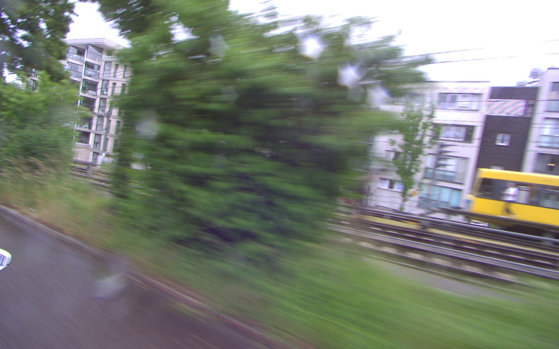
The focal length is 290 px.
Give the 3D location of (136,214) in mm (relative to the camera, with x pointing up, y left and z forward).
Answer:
(-560, 2585, 5163)

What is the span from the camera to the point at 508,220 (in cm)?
1504

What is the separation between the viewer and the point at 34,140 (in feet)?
22.9

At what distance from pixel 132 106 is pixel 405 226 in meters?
11.9

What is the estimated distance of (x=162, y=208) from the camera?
187 inches

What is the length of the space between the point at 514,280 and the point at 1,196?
1226 centimetres

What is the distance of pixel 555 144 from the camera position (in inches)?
874

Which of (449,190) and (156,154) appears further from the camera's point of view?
(449,190)

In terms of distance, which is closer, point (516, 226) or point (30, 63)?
point (30, 63)

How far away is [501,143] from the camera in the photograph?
82.1ft

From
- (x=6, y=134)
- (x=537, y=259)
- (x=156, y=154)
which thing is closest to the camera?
(x=156, y=154)

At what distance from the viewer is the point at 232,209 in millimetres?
3614

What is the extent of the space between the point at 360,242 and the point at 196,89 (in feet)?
12.7

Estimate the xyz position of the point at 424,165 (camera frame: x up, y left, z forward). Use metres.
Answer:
(1.46, -13.45, 26.79)

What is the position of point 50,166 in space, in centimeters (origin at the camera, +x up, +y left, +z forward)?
(40, 600, 747)

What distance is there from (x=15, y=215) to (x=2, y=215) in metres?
0.39

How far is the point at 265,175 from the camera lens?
3.44 metres

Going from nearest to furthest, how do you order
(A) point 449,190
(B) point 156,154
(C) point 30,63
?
(B) point 156,154, (C) point 30,63, (A) point 449,190

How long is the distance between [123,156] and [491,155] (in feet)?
95.3

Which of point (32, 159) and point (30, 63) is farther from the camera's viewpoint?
point (30, 63)

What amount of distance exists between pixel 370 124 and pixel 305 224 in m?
1.53

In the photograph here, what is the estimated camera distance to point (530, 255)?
9.41m

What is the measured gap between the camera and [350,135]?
2.56 meters
